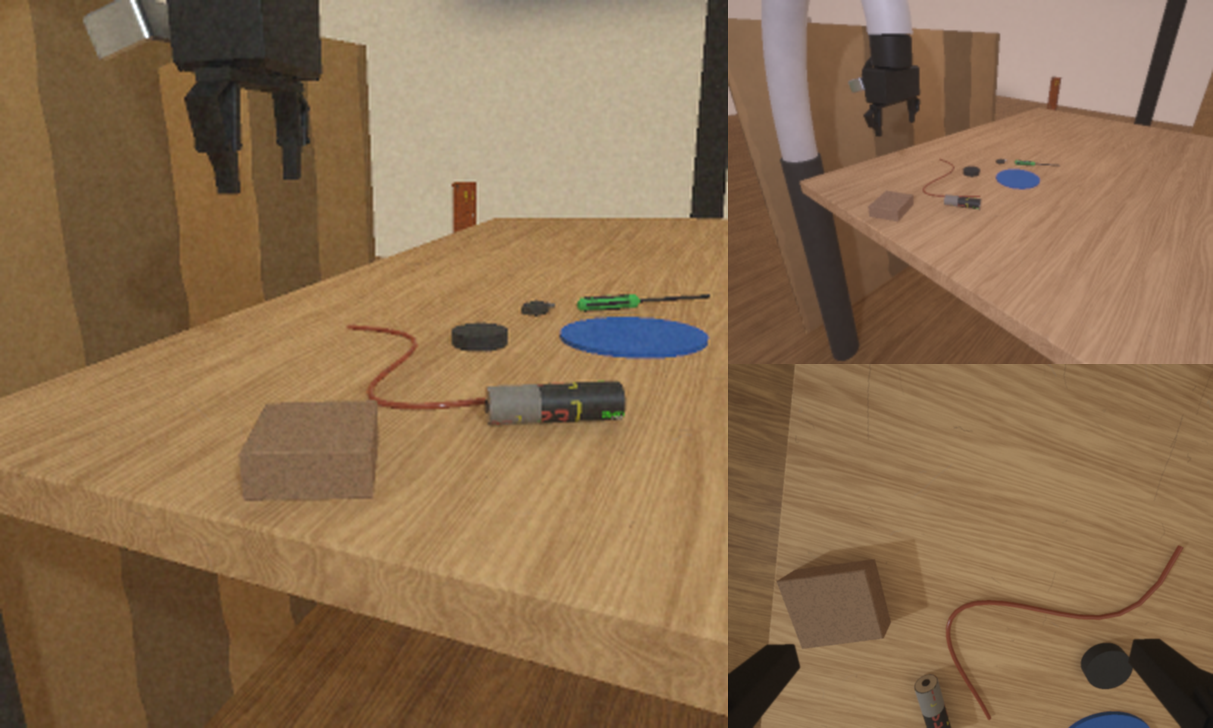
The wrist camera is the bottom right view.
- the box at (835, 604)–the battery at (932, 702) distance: 11.6 cm
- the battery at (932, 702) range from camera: 22.4 cm
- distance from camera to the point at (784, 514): 19.5 cm
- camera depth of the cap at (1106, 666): 22.8 cm
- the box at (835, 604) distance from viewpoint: 19.1 cm
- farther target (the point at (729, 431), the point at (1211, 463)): The point at (729, 431)
